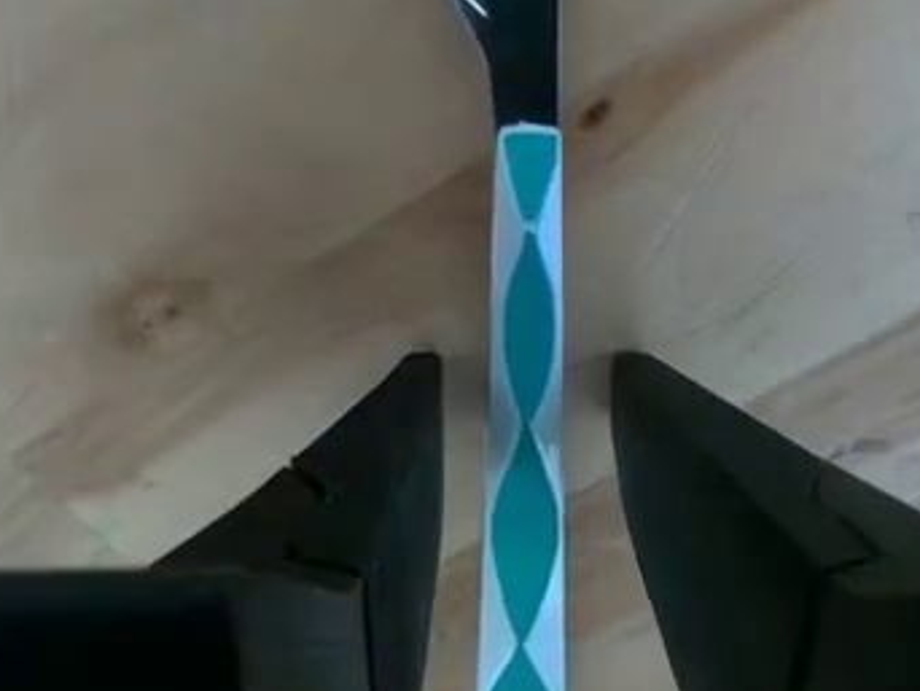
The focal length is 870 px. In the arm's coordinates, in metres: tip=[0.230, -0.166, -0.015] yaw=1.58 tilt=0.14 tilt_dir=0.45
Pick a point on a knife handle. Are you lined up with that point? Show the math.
Knife handle: at (525, 410)
Spot straight below the gripper: (520, 384)
Gap right in the image ≈ 0.000 m
Gap up in the image ≈ 0.002 m
Image right, in the arm's axes = (cos(yaw), sin(yaw)) = (cos(1.58), sin(1.58)) = (-0.009, 1.000)
Image up, in the arm's axes = (-sin(yaw), cos(yaw)) = (-1.000, -0.009)
Move = gap right × image right + gap up × image up = 0.000 × (-0.009, 1.000) + 0.002 × (-1.000, -0.009) = (-0.002, 0.000) m
Goal = tip + move = (0.230, -0.166) + (-0.002, 0.000) = (0.228, -0.166) m
Distance to move = √((-0.002)² + 0.000²) = 0.002 m
Lined up (within 0.02 m)? 0.002 < 0.02, so yes
